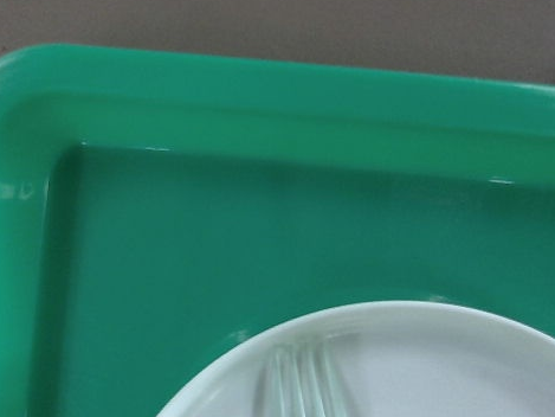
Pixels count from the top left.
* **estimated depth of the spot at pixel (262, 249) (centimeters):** 18.3
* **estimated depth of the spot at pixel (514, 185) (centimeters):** 18.3
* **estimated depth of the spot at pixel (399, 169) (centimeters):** 18.1
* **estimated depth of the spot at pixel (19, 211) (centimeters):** 17.1
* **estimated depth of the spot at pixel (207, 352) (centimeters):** 18.1
